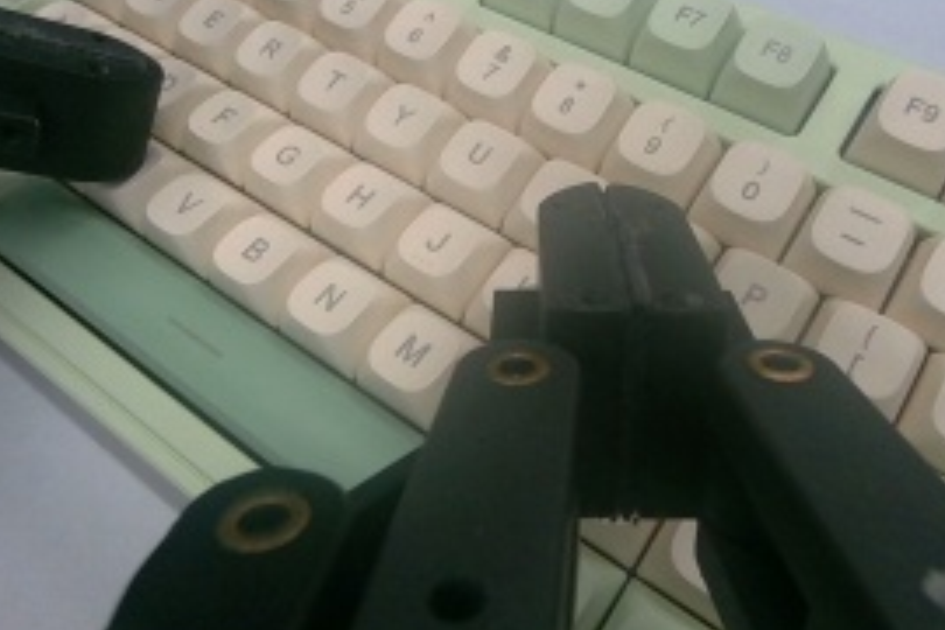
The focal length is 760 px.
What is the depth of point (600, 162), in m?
0.145
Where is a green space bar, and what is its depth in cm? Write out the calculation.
Pixel: (246, 379)
Edges: (162, 384), (223, 299)
Apparent size = √((223 - 162)² + (384 - 299)²) = 105 px
Physical size ≈ 1.8 cm
Distance from the camera = focal length × physical size / apparent size = 760 × 1.8 / 105 = 13.0 cm
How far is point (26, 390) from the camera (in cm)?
16.0
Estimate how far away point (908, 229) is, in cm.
12.6
